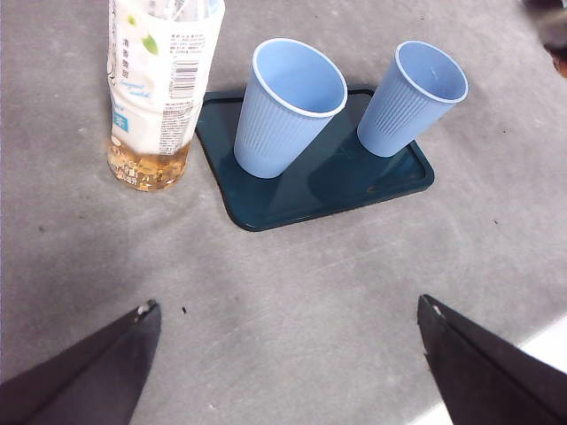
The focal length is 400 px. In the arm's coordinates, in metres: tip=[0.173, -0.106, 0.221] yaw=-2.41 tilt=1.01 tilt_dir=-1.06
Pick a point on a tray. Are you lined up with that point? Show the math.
Tray: at (335, 177)
Spot straight below the gripper: (199, 416)
Gap right in the picture ≈ 0.113 m
Gap up in the picture ≈ 0.232 m
Picture right, in the arm's axes = (cos(yaw), sin(yaw)) = (cos(-2.41), sin(-2.41)) = (-0.744, -0.668)
Picture up, in the arm's axes = (-sin(yaw), cos(yaw)) = (0.668, -0.744)
Move = gap right * picture right + gap up * picture up = 0.113 * (-0.744, -0.668) + 0.232 * (0.668, -0.744) = (0.071, -0.248) m
New position = tip + move = (0.173, -0.106) + (0.071, -0.248) = (0.244, -0.354) m
Length of the move = sqrt(0.071^2 + (-0.248)^2) = 0.258 m
Lined up (within 0.02 m)? 0.258 >= 0.02, so no
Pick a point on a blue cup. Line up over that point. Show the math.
Blue cup: at (422, 90)
Spot straight below the gripper: (199, 416)
Gap right in the picture ≈ 0.159 m
Gap up in the picture ≈ 0.267 m
Picture right, in the arm's axes = (cos(yaw), sin(yaw)) = (cos(-2.41), sin(-2.41)) = (-0.744, -0.668)
Picture up, in the arm's axes = (-sin(yaw), cos(yaw)) = (0.668, -0.744)
Move = gap right * picture right + gap up * picture up = 0.159 * (-0.744, -0.668) + 0.267 * (0.668, -0.744) = (0.060, -0.305) m
New position = tip + move = (0.173, -0.106) + (0.060, -0.305) = (0.233, -0.411) m
Length of the move = sqrt(0.060^2 + (-0.305)^2) = 0.311 m
Already lined up (within 0.02 m)? 0.311 >= 0.02, so no
